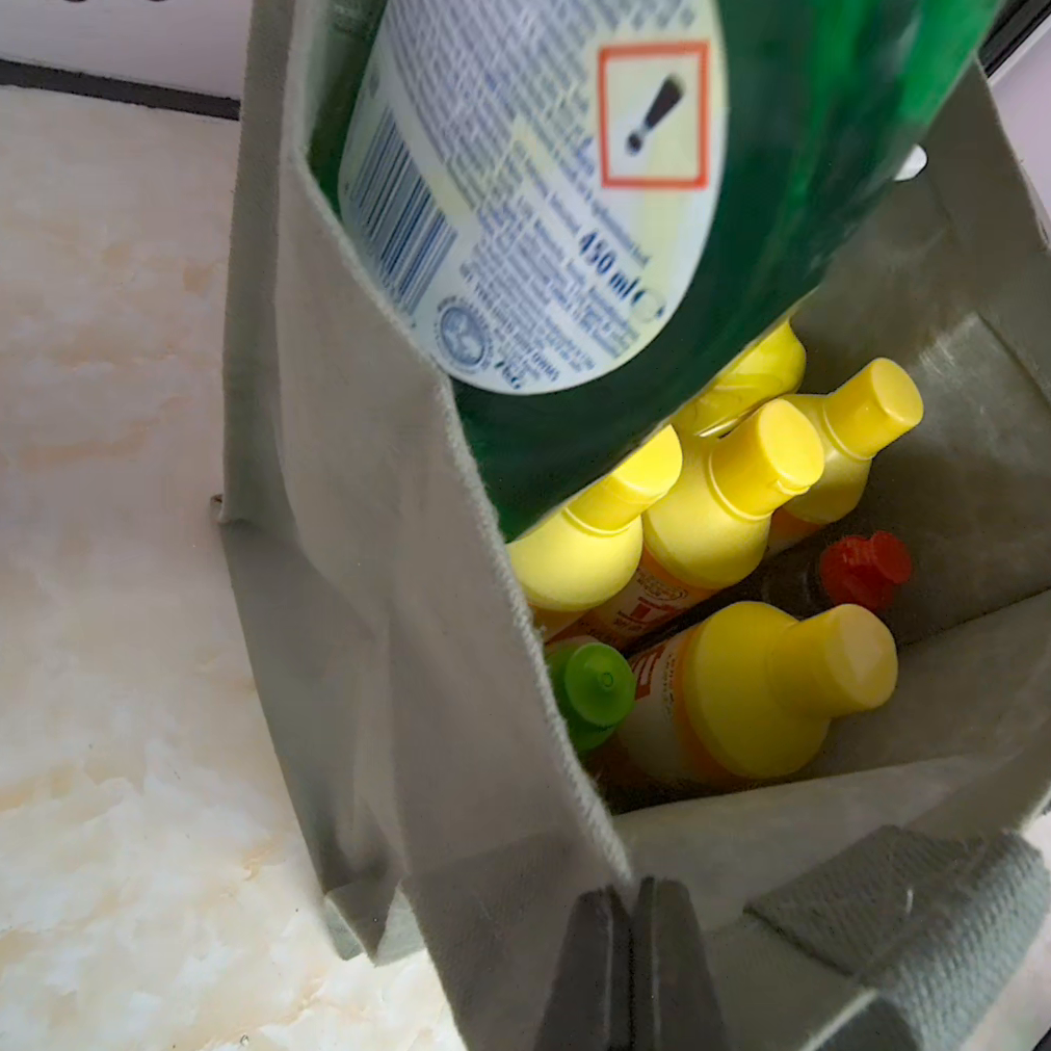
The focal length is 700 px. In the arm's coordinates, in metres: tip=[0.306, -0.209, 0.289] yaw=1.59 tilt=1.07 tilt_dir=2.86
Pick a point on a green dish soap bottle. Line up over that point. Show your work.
Green dish soap bottle: at (586, 157)
Where the gripper would land: (321, 955)
Offset right in the image ≈ -0.026 m, ignoring height (the point only appears right of the landing spot because of the viewpoint)
Offset up in the image ≈ 0.095 m
Image right, in the arm's axes = (cos(yaw), sin(yaw)) = (cos(1.59), sin(1.59)) = (-0.019, 1.000)
Image up, in the arm's axes = (-sin(yaw), cos(yaw)) = (-1.000, -0.019)
Move = offset right * image right + offset up * image up = -0.026 * (-0.019, 1.000) + 0.095 * (-1.000, -0.019) = (-0.095, -0.028) m
Target = tip + move = (0.306, -0.209) + (-0.095, -0.028) = (0.211, -0.237) m
Length of the move = sqrt((-0.095)^2 + (-0.028)^2) = 0.099 m
Lined up to begin with (within 0.02 m)? 0.099 >= 0.02, so no
